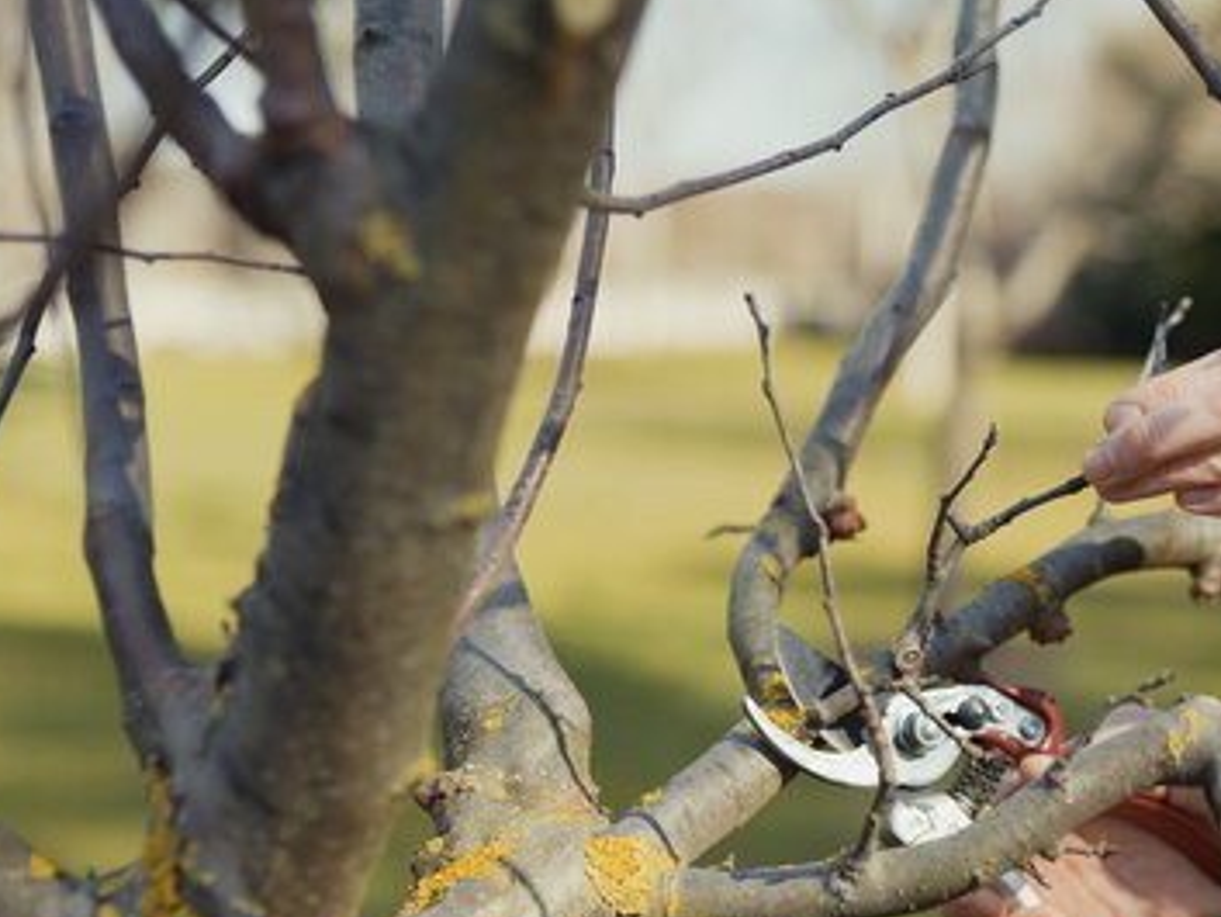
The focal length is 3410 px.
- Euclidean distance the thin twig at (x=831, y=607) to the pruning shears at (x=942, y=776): 15.4 centimetres
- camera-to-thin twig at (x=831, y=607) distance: 113.1 centimetres
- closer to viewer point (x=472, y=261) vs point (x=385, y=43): Point (x=472, y=261)
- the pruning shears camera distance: 126.4 centimetres
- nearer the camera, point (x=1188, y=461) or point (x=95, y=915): Point (x=95, y=915)
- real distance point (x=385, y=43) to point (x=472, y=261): 34.7 centimetres
